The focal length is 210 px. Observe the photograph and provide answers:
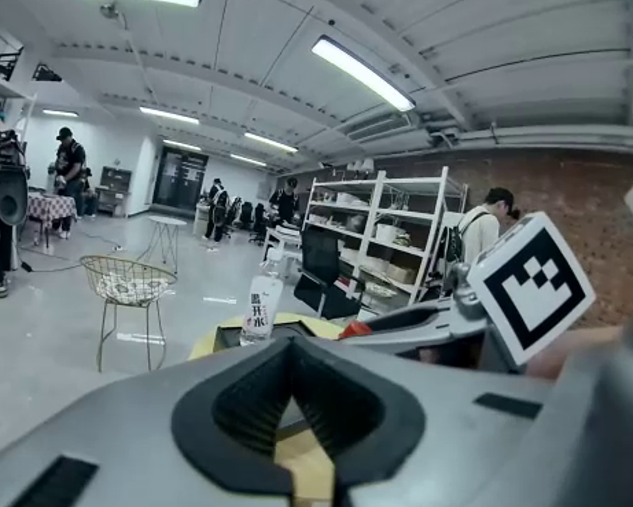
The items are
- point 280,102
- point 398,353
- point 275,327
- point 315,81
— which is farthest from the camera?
point 280,102

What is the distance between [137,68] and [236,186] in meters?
3.478

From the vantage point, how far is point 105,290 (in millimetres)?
760

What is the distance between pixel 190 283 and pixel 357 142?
11.439ft

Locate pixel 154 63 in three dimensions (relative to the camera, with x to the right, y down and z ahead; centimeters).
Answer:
(-219.7, -268.1, 166.2)

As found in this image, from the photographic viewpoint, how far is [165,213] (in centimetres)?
438.7

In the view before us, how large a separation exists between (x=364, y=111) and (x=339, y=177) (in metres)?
1.367

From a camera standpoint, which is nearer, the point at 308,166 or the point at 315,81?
the point at 315,81

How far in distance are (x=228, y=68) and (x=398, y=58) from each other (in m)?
2.234

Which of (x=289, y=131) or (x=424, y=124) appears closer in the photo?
(x=424, y=124)

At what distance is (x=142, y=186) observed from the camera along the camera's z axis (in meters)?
3.878

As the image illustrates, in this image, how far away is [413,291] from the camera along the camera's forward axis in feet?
7.565

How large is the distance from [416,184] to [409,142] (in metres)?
0.963

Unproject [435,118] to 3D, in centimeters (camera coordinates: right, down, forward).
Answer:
(172.5, -180.8, 239.9)

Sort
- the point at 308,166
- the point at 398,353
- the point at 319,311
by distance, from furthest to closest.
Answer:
the point at 308,166, the point at 319,311, the point at 398,353

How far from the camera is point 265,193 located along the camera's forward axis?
5191 mm

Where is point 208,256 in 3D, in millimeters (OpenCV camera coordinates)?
(-1920, 73, 3367)

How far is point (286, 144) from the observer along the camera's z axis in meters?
4.139

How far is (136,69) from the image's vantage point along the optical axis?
1.782m

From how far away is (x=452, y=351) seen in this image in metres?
0.143

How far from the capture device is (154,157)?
3931 mm

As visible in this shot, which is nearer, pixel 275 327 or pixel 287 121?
pixel 275 327

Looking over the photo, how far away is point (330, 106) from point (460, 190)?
89.41 inches
